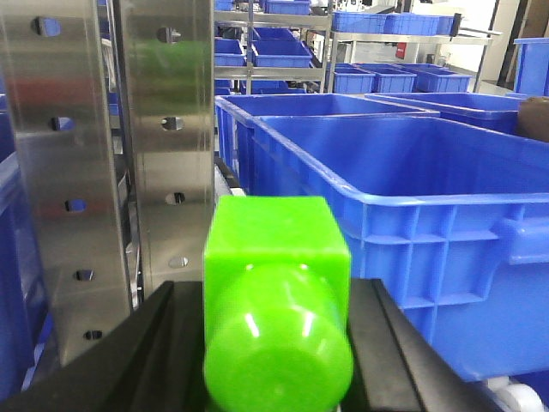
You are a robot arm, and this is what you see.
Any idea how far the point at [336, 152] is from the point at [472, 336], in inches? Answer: 15 inches
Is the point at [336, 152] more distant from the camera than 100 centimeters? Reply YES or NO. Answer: NO
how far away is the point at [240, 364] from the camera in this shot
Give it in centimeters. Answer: 8 centimeters
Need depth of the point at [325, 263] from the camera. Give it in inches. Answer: 3 inches
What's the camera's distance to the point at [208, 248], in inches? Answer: 3 inches
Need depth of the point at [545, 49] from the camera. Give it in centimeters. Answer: 111 centimeters
